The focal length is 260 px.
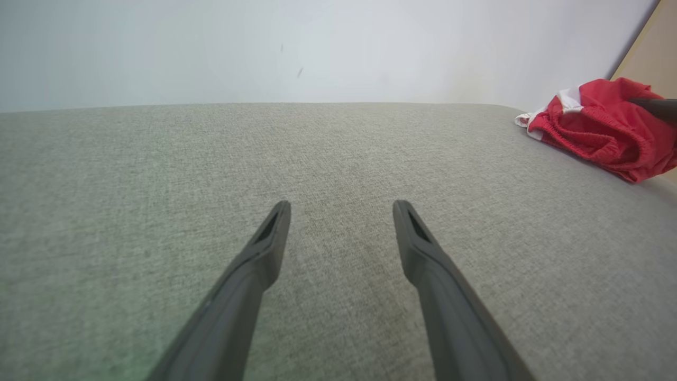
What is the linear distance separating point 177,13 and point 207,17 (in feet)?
0.12

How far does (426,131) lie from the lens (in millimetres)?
271

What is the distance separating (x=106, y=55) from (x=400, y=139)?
1.275 feet

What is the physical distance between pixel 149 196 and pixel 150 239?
0.03 m

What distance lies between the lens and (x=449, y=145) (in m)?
0.25

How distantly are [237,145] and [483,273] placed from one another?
0.548 feet

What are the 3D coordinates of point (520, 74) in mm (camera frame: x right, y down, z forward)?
(483, -337, 658)

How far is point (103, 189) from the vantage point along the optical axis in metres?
0.12

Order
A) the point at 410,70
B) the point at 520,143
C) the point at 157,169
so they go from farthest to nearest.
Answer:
the point at 410,70, the point at 520,143, the point at 157,169

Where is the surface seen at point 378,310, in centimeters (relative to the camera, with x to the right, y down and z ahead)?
(1.6, 4.2, 9.8)

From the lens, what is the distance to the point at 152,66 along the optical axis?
0.34m

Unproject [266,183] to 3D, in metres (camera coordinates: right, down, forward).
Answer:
(-0.041, -0.010, 0.146)

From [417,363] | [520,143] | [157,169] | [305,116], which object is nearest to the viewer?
[417,363]

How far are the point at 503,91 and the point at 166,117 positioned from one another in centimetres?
78.0

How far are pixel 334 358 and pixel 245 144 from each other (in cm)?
14.7

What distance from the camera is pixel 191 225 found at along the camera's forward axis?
11.3cm

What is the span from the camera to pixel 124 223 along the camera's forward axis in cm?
10.7

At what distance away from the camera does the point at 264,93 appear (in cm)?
42.8

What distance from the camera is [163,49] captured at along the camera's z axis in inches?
13.27

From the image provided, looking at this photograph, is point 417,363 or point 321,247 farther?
point 321,247

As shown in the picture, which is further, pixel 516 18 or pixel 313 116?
pixel 516 18

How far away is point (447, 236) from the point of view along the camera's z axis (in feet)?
0.46

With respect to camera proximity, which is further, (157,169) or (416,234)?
(157,169)
